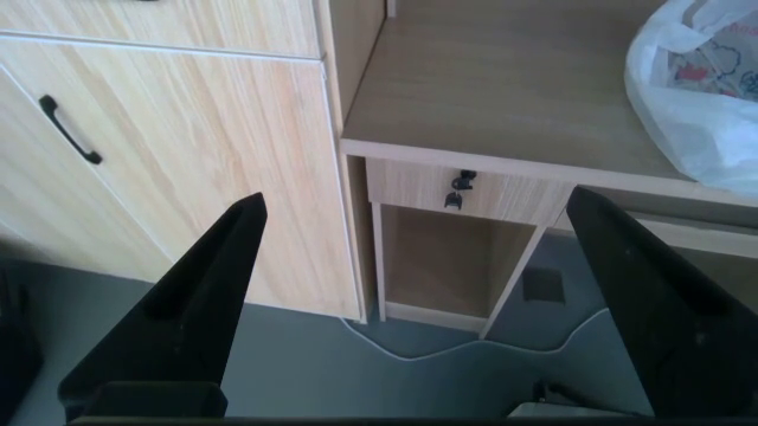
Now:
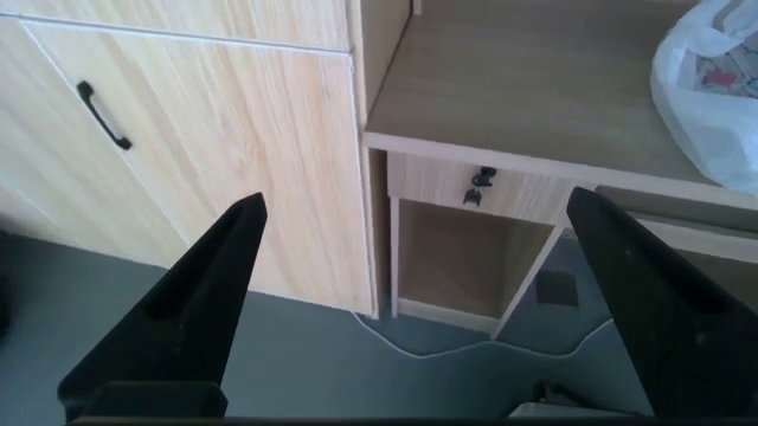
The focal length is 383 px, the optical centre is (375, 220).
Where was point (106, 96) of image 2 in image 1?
[70, 110]
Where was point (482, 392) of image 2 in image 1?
[473, 392]
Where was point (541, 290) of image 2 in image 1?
[527, 288]
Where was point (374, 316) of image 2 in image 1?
[362, 321]
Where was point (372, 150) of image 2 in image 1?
[350, 157]
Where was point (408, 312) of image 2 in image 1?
[396, 316]
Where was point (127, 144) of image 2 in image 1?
[97, 159]
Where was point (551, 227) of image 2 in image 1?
[533, 227]
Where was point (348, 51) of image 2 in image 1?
[320, 58]
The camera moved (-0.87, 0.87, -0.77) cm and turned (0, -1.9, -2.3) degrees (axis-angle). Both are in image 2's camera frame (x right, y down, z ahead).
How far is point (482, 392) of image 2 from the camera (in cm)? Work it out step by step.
Same point in image 1: (473, 392)
Lens distortion: small
Corrected for the turn = (473, 392) rotated by (0, 1.9, 2.3) degrees = (480, 398)
Shift in y = 398 − 392 = 6 px, too small to triangulate
Depth ≈ 89.3 cm
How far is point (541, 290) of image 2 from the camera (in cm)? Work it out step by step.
Same point in image 1: (527, 288)
Lens distortion: small
Corrected for the turn = (527, 288) rotated by (0, 1.9, 2.3) degrees = (539, 295)
Shift in y = 295 − 290 = 5 px, too small to triangulate
Depth ≈ 100.2 cm
